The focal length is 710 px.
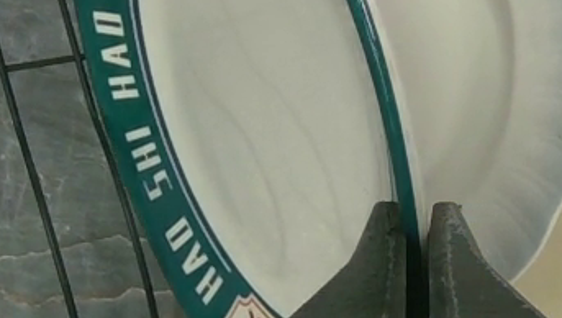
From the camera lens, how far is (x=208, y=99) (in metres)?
0.23

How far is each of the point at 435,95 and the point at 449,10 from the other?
0.091ft

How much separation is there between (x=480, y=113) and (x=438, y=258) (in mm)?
105

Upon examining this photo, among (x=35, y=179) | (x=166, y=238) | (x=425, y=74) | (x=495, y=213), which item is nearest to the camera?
(x=495, y=213)

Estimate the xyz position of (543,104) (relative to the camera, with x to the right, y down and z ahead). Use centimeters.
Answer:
(7.0, -1.5, 18.1)

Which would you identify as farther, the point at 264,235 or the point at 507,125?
the point at 264,235

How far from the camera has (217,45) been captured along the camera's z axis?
0.722 ft

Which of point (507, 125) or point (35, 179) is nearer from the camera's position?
point (507, 125)

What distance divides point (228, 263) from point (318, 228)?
0.06m

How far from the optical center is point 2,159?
0.30 m

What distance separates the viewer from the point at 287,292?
22.8cm

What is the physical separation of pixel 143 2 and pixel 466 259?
0.17 m

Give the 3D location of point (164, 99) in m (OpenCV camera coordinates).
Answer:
(-0.038, -0.021, 0.256)

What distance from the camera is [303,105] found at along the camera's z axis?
191 mm

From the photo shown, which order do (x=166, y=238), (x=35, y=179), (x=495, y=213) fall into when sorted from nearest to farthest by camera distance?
(x=495, y=213), (x=166, y=238), (x=35, y=179)

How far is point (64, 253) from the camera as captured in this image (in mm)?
298

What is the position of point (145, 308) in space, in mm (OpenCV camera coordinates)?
(-52, 59, 300)

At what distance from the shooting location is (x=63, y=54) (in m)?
0.32

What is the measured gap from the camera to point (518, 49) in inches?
7.50

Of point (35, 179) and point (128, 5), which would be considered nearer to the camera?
point (128, 5)

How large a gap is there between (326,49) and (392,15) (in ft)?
0.25

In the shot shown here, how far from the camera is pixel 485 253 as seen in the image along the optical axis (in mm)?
190

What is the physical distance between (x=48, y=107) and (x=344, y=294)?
0.785 ft
